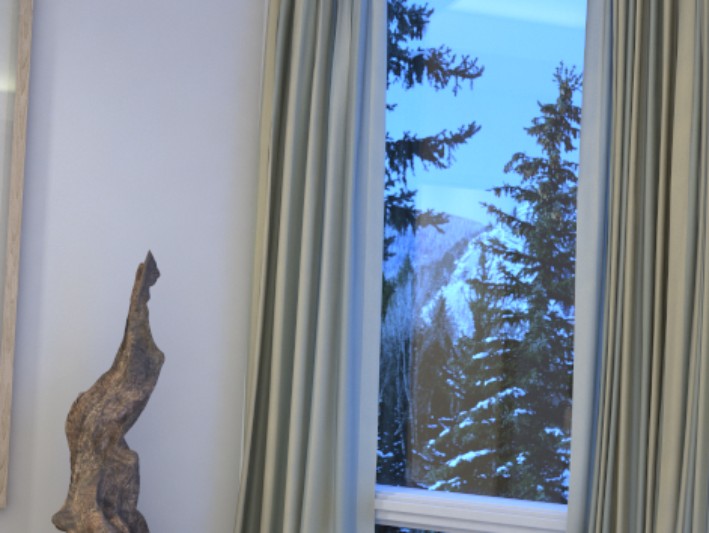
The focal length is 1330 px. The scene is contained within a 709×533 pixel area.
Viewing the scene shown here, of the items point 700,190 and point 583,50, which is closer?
point 700,190

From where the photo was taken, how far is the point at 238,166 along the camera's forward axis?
11.8 feet

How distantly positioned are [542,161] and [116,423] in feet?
3.96

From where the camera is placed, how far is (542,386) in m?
3.21

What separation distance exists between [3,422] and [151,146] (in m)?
0.79

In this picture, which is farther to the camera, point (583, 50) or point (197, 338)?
point (197, 338)

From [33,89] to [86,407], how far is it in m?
0.83

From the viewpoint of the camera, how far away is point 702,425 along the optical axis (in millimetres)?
2743

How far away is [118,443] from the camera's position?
3.30 m

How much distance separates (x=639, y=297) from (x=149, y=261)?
1197mm

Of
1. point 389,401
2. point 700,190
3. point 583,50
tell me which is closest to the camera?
point 700,190

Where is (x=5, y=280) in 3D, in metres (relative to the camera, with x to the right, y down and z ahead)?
(-0.86, 0.04, 3.45)

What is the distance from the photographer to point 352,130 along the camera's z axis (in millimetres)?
3360

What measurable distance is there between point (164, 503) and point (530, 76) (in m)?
1.45

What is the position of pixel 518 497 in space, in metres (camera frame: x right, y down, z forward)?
(0.40, 0.57, 3.22)

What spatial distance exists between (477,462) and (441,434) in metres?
0.12

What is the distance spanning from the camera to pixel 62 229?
3513mm

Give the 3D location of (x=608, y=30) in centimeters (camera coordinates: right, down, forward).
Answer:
(59, -54, 306)

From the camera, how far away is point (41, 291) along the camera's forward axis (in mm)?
3499

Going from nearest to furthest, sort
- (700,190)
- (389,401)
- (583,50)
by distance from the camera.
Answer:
(700,190) → (583,50) → (389,401)

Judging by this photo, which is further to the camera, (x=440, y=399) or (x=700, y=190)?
(x=440, y=399)

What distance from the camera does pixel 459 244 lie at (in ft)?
11.0

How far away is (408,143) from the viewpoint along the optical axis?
3.46m
